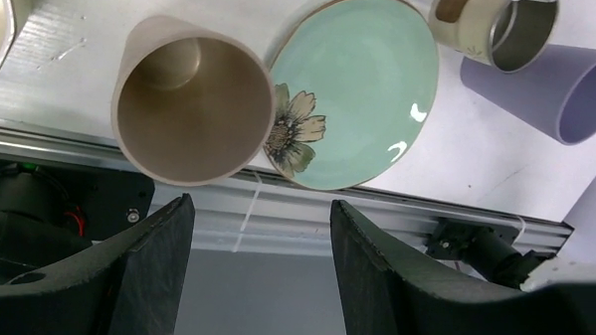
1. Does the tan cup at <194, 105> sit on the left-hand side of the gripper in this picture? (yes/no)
Yes.
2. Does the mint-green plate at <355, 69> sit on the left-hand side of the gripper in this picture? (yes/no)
No.
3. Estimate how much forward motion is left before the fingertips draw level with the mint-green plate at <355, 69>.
22.4 cm.
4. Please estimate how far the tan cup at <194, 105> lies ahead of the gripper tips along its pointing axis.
13.6 cm.
